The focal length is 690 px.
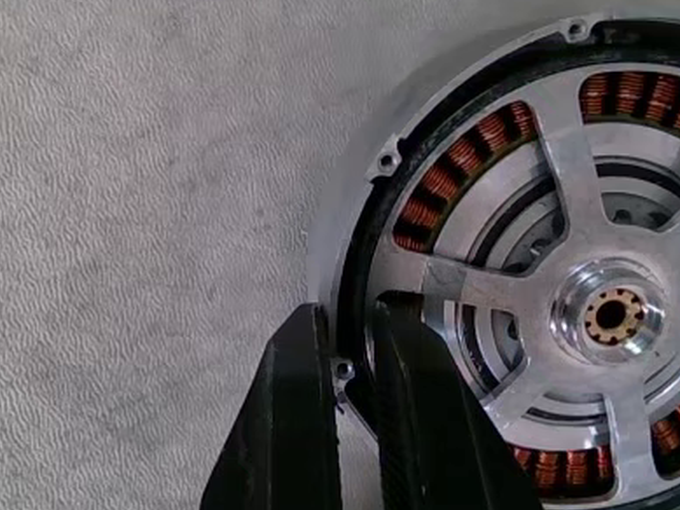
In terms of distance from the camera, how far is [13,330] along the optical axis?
115 millimetres

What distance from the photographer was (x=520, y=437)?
111mm

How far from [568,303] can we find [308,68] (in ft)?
0.212

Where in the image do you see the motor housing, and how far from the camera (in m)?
(596, 320), 0.104 m

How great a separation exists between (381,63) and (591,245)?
2.28 inches

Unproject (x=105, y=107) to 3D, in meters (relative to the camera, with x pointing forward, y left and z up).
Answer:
(0.119, 0.042, 0.027)

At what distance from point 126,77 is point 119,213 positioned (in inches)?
0.98

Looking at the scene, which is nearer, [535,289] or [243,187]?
[535,289]

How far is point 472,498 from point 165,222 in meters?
0.076

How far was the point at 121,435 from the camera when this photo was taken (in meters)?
0.121

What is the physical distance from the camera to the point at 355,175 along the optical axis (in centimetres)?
10.2

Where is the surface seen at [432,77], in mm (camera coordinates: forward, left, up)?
(112, -15, 29)

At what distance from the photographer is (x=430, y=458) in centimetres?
7.2

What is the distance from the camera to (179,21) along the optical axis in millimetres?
123

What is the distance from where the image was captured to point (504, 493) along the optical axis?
70mm

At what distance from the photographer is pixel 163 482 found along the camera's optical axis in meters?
0.124

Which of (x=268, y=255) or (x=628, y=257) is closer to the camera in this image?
(x=628, y=257)

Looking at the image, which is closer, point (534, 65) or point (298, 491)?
point (298, 491)
